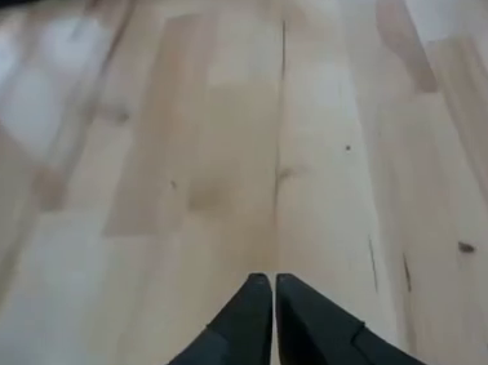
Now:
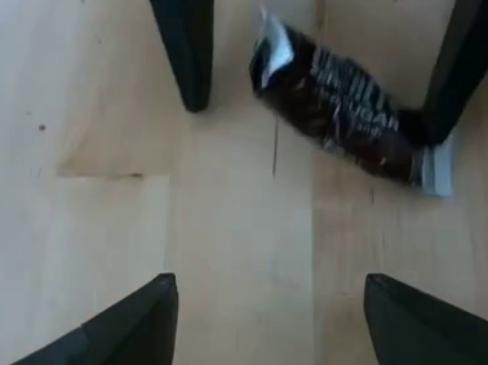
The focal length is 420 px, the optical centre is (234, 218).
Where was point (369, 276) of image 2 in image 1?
on the gripper
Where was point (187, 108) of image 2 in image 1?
moved
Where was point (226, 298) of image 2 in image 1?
out of view
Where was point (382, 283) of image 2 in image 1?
on the gripper
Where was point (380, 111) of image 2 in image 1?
moved
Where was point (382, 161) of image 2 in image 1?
moved
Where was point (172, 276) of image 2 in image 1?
on the gripper
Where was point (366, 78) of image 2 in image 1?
out of view
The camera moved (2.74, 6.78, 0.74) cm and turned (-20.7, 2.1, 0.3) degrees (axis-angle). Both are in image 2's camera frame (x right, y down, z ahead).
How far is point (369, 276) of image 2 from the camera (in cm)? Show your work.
In image 1: it moves with the camera, so can't triangulate
Depth by eye ~ 10.5 cm
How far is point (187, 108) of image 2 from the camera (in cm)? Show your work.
In image 1: it moved, so can't triangulate
Depth by eye ~ 14.2 cm
